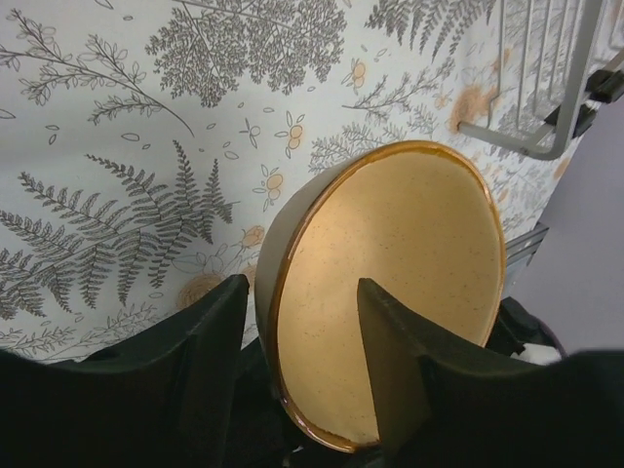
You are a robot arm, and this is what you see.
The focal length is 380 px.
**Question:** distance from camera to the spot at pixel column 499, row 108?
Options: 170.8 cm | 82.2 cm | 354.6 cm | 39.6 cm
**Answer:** 39.6 cm

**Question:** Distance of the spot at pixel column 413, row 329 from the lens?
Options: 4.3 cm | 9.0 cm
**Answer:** 9.0 cm

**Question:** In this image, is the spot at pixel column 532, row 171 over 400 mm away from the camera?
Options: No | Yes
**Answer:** Yes

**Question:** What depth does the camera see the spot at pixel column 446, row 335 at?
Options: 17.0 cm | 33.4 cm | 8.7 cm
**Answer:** 8.7 cm

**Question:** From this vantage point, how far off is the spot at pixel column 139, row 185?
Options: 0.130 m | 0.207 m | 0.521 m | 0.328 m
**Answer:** 0.207 m

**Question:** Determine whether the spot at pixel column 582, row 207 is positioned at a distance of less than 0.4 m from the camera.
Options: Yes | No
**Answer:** No

